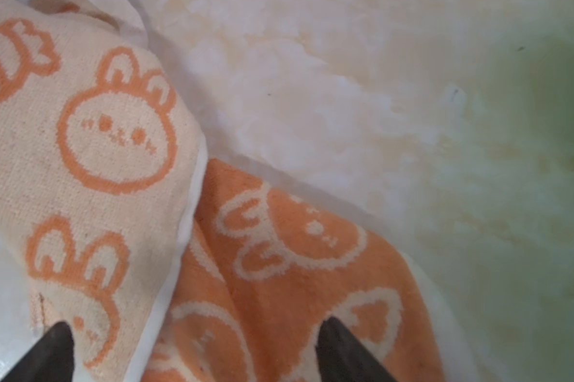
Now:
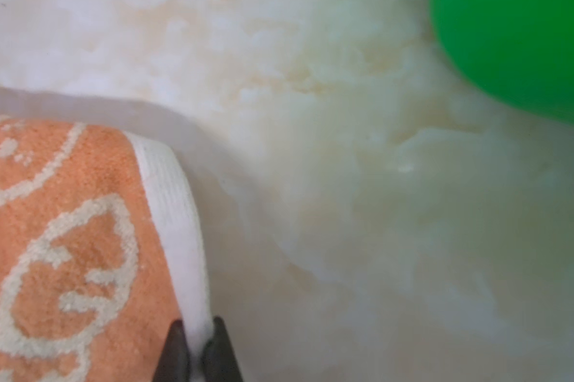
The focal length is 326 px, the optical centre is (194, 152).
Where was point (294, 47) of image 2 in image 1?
[498, 204]
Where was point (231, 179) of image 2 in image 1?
[441, 286]
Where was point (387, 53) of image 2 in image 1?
[567, 231]
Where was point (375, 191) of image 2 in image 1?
[551, 328]
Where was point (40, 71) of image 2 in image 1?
[294, 155]
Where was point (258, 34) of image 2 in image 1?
[472, 185]
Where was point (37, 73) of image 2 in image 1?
[292, 155]
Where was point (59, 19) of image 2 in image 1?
[314, 121]
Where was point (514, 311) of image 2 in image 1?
out of view
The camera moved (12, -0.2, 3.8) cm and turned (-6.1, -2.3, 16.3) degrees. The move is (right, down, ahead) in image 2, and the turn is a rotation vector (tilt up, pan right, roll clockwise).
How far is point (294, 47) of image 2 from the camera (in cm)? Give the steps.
Same point in image 1: (498, 204)
Lens distortion: small, but non-square pixels can throw off triangulation
Depth ~ 11.7 cm
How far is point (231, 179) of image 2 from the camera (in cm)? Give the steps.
Same point in image 1: (441, 286)
Lens distortion: small, but non-square pixels can throw off triangulation
Depth ~ 11.4 cm
